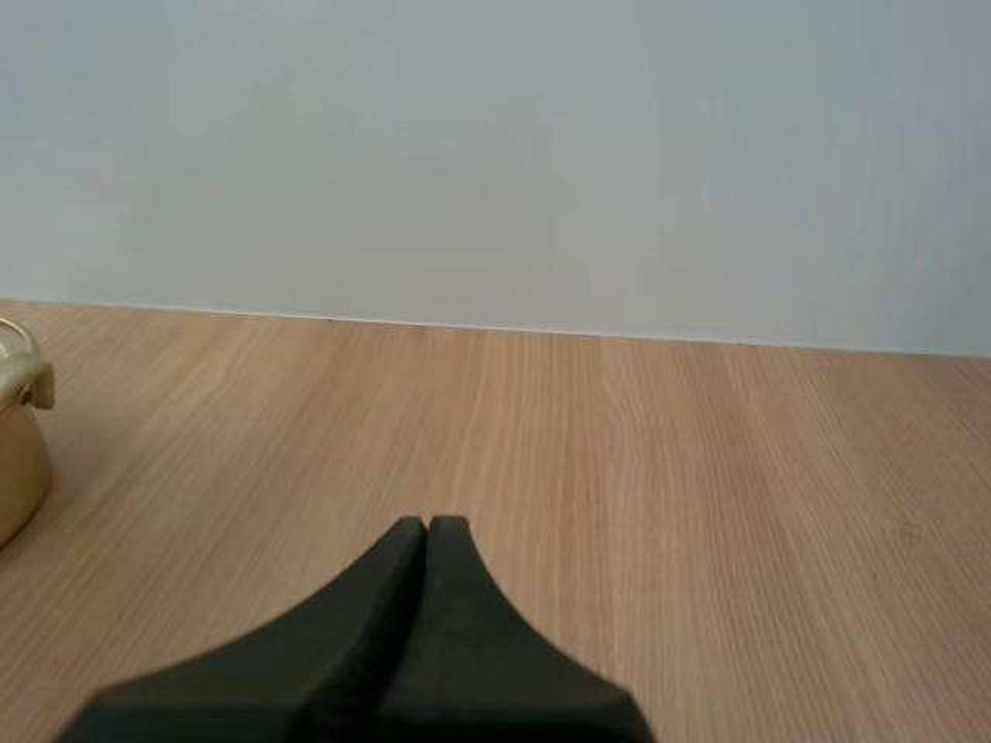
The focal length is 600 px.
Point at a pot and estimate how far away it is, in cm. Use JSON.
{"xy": [25, 372], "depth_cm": 23.1}
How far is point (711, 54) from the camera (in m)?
0.326
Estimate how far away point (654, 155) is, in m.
0.360
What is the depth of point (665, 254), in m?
0.395
